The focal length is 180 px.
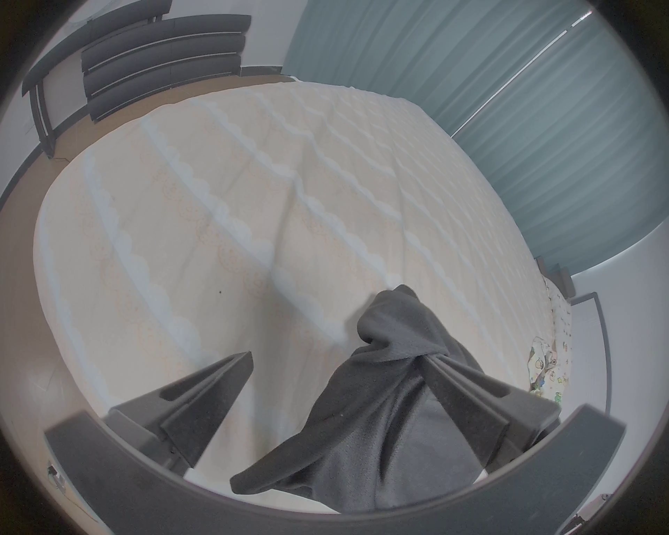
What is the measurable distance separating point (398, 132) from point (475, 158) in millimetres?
1173

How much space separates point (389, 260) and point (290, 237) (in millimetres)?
102

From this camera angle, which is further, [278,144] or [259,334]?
[278,144]

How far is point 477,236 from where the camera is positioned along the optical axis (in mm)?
333

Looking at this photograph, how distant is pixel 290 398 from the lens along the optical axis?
0.338 ft

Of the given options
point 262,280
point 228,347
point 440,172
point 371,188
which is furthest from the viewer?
point 440,172

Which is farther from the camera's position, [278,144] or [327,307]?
[278,144]

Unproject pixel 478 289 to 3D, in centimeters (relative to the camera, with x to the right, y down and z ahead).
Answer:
(24.6, 3.7, 25.6)

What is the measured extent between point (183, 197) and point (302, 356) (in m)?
0.157

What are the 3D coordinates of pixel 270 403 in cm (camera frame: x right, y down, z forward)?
(-4.1, 8.8, 9.7)

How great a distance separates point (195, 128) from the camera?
0.138 meters

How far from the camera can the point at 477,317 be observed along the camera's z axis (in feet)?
0.753

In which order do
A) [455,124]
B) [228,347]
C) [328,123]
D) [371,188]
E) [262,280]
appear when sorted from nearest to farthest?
1. [228,347]
2. [262,280]
3. [371,188]
4. [328,123]
5. [455,124]

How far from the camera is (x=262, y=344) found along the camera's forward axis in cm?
10.9

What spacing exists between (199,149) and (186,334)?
17.1cm

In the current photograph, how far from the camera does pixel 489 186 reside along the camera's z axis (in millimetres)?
754

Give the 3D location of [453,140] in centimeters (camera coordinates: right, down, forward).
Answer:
(68.3, -72.2, 77.8)

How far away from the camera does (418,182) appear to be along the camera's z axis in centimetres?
28.9

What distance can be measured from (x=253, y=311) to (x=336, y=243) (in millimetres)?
91

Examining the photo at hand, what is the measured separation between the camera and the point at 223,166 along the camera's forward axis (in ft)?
0.463

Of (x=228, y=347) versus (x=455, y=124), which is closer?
(x=228, y=347)

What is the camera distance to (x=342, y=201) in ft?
0.619

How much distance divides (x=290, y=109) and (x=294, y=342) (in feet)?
1.023
